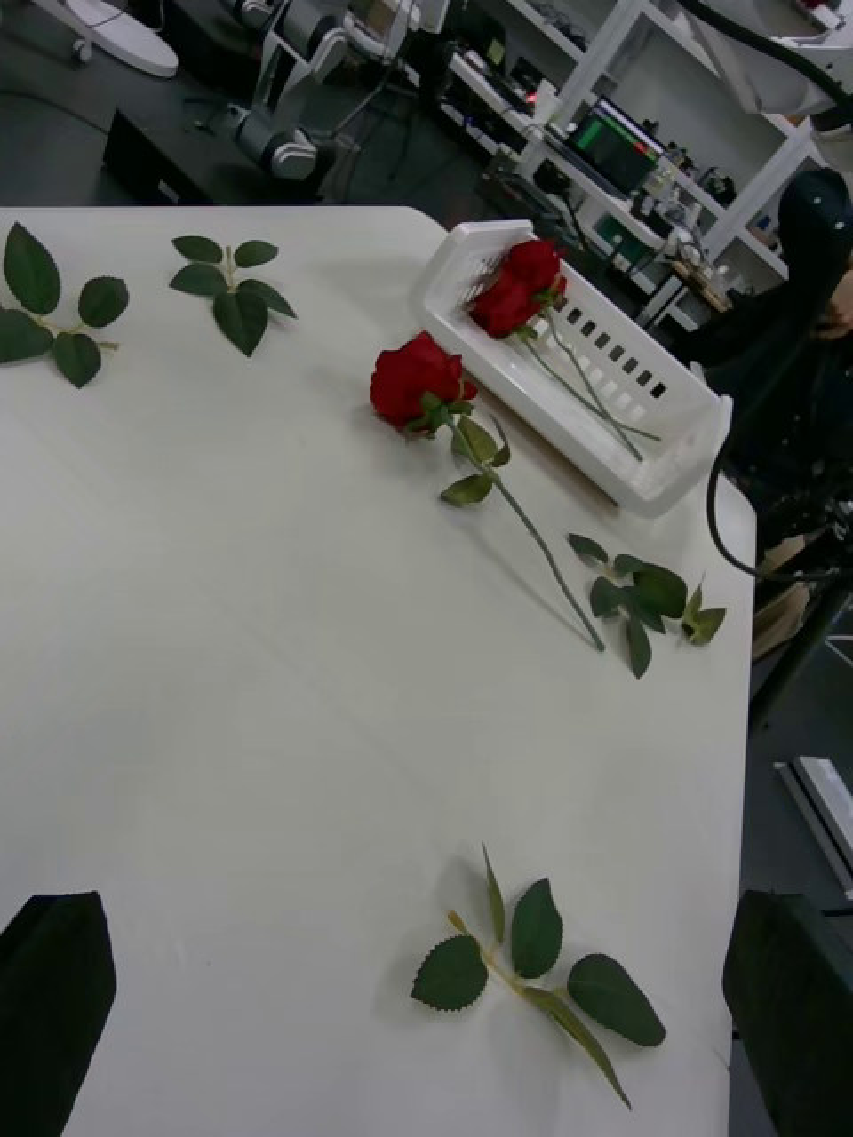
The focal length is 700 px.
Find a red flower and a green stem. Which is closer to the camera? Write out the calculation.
Red flower: at (398, 384), depth ≈ 59.5 cm
Green stem: at (532, 349), depth ≈ 91.6 cm
Comparison: 59.5 < 91.6
Closer: red flower
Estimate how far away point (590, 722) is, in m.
0.509
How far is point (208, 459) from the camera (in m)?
0.463
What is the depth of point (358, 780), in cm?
36.7
